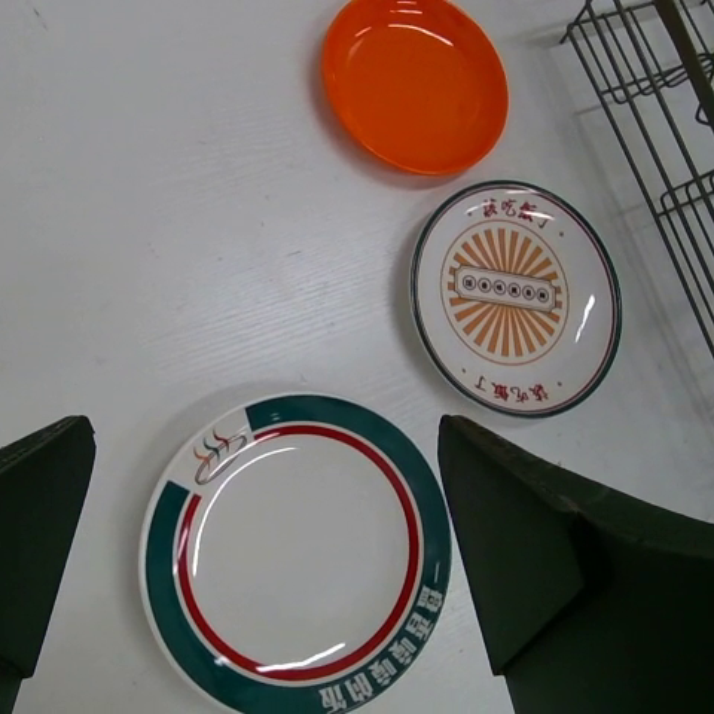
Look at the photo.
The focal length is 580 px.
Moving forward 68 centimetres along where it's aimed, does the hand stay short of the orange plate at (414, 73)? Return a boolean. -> False
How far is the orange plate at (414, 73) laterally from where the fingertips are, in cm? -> Right: 11 centimetres.
